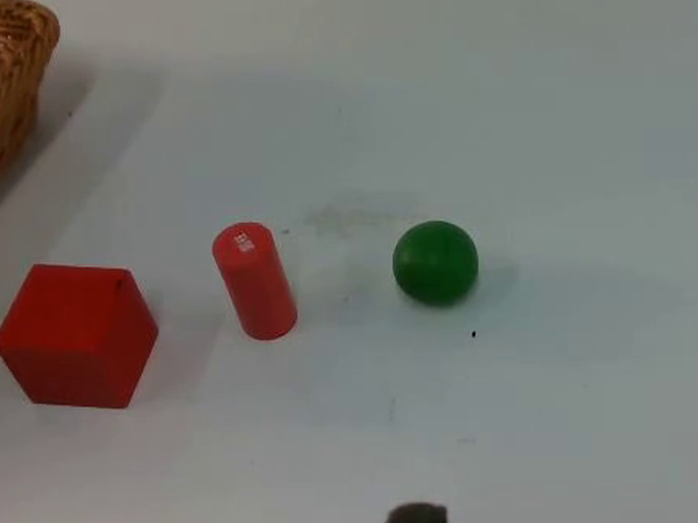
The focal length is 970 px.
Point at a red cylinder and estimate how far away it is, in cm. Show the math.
Location: (245, 251)
Edges: (229, 291), (282, 270)
Apparent size = √((282 - 229)² + (291 - 270)²) = 57 px
Actual size ≈ 2.7 cm
Depth = focal length × actual size / apparent size = 970 × 2.7 / 57 = 45.9 cm
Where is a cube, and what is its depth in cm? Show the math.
Location: (75, 336)
Edges: (71, 403), (79, 267)
Apparent size = √((79 - 71)² + (403 - 267)²) = 136 px
Actual size ≈ 6.7 cm
Depth = focal length × actual size / apparent size = 970 × 6.7 / 136 = 47.8 cm
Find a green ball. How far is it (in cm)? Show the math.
Location: (436, 255)
Edges: (393, 263), (477, 263)
Apparent size = 477 - 393 = 84 px
Actual size ≈ 4.3 cm
Depth = focal length × actual size / apparent size = 970 × 4.3 / 84 = 49.7 cm
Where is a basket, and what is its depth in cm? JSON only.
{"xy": [19, 29], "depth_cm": 58.2}
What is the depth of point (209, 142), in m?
0.60
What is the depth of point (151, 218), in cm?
56.3
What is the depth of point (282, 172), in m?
0.58
